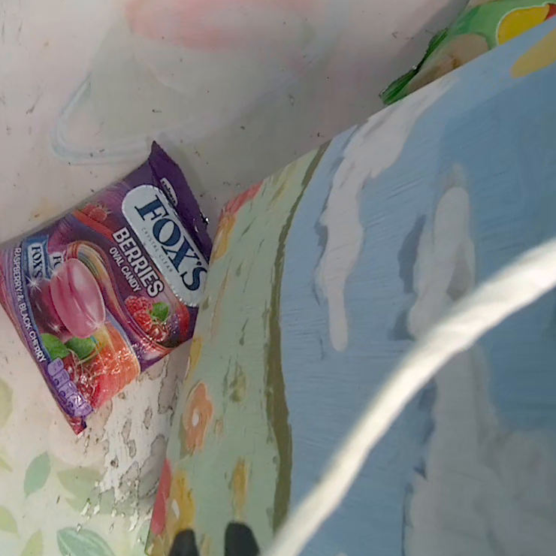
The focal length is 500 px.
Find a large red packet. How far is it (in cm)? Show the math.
Pixel: (95, 282)
Opposite edges: (27, 347), (205, 229)
Apparent size = √((205 - 27)² + (347 - 229)²) = 214 px
Real size ≈ 14.4 cm
Distance = focal length · real size / apparent size = 500 · 14.4 / 214 = 33.6 cm
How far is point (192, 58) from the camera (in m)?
0.43
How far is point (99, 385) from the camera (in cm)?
33.1
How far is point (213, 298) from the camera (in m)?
0.31
